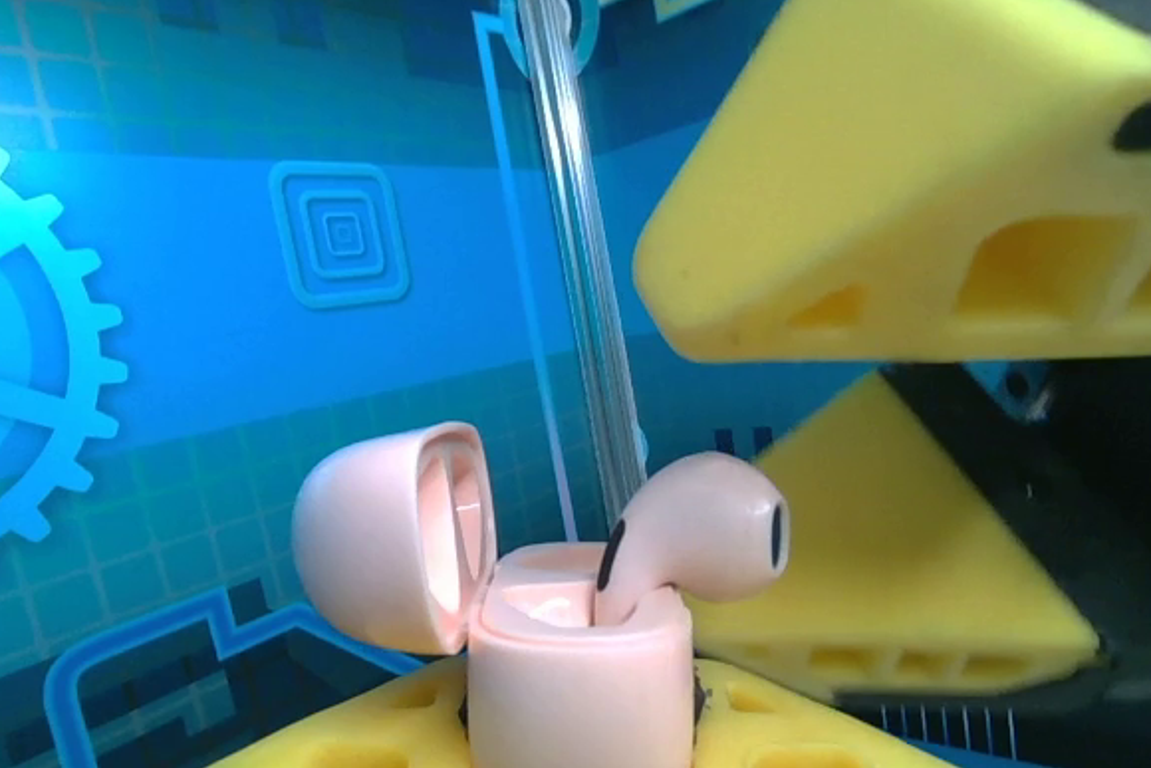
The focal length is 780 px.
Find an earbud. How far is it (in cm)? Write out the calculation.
Location: (703, 530)
Endpoints: (671, 466), (698, 598)
Span in the image = sqrt((698 - 671)^2 + (598 - 466)^2) = 135 px
Actual span: about 1.3 cm
Depth = focal length * actual span / span in the image = 780 * 1.3 / 135 = 7.5 cm
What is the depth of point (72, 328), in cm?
47.9
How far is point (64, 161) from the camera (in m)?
0.480
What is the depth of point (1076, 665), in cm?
10.9
